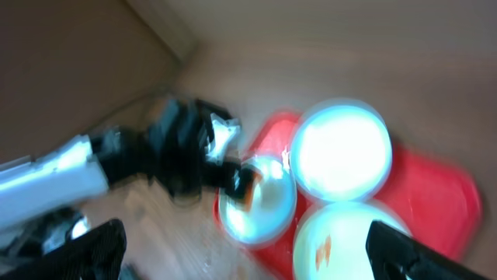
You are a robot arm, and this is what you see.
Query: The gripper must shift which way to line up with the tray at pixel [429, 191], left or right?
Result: Right.
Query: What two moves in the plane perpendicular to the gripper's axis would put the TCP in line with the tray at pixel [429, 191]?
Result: Right by 0.280 metres; down by 0.163 metres.
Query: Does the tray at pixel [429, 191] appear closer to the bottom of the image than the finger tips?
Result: No.
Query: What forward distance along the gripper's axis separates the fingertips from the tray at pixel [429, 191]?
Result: ~0.247 metres.
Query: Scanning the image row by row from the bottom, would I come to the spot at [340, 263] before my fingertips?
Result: Yes.
